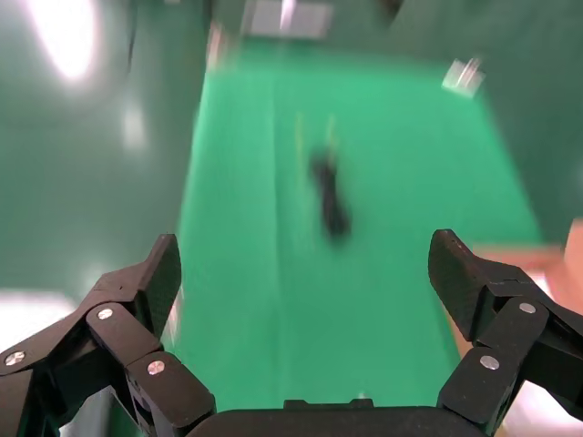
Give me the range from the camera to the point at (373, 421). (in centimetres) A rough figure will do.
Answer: 7 centimeters
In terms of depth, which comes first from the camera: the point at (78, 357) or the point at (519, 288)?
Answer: the point at (78, 357)
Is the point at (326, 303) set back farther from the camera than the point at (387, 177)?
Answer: no
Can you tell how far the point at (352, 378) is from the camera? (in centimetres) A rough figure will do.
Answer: 50 centimeters
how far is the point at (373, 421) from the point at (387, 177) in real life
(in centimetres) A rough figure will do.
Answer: 68 centimeters
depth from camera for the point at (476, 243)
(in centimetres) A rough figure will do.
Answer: 65 centimeters
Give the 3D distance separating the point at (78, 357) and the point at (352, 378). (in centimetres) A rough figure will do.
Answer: 46 centimeters
